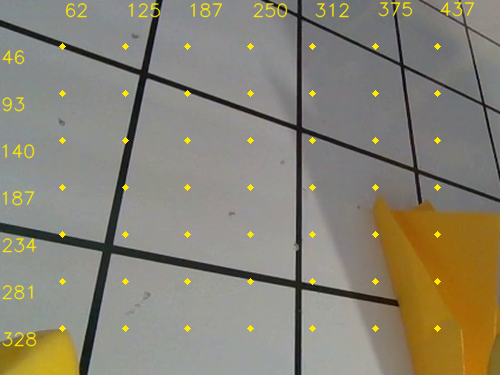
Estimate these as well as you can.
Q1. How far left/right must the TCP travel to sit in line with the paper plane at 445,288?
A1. Right: 97 mm

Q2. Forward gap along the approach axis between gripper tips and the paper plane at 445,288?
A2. About 148 mm

